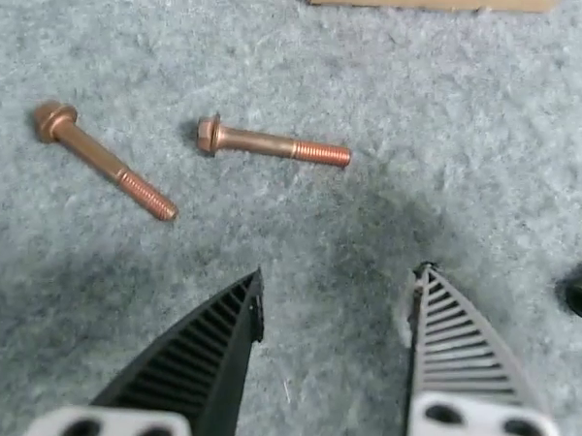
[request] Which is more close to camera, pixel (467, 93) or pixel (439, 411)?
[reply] Pixel (439, 411).
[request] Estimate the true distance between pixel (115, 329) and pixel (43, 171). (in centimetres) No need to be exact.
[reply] 8 cm.
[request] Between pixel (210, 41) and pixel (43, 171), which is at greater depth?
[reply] Pixel (210, 41).
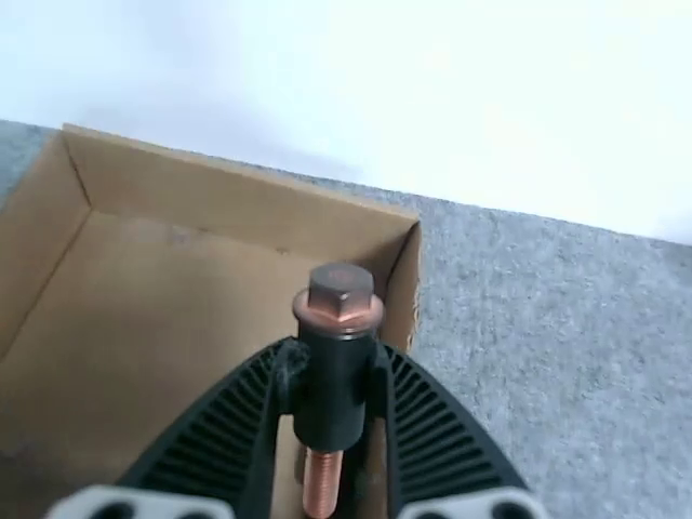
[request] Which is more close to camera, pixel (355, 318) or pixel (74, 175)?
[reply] Pixel (355, 318).
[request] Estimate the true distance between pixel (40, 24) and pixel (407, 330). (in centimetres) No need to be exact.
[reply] 20 cm.
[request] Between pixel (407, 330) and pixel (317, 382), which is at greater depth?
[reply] Pixel (407, 330).
